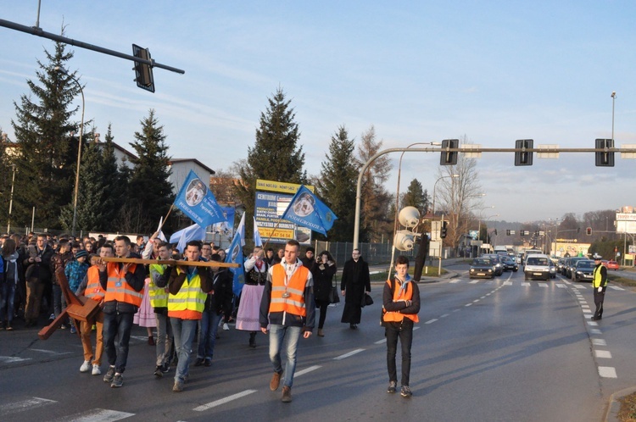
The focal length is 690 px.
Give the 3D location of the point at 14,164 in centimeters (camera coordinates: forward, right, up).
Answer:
(4800, -2116, 323)

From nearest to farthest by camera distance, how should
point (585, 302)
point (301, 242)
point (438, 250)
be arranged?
point (585, 302) < point (301, 242) < point (438, 250)

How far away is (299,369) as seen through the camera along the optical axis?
33.6ft

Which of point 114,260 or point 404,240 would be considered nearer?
point 114,260

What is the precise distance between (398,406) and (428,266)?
173 feet

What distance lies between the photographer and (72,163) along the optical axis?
47.7 meters

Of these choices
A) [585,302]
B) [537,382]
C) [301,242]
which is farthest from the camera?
[301,242]

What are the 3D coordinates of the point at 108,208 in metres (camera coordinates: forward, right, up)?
(46.78, -14.28, 0.14)

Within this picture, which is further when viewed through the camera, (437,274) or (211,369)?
(437,274)

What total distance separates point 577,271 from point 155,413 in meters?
42.5

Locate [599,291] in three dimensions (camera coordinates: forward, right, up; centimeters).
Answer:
(1958, 800, -231)

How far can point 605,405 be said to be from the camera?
841cm

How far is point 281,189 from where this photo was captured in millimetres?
34125

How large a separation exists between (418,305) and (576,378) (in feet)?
10.8

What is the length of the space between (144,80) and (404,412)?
410 inches

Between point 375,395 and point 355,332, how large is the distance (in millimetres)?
6701

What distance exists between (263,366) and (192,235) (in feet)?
27.3

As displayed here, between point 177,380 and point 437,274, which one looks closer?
point 177,380

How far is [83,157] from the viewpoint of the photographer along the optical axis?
45.0m

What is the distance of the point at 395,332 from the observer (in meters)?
8.81

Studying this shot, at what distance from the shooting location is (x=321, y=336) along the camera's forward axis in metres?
14.3

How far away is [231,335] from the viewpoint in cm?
1397

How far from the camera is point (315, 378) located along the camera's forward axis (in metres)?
9.59
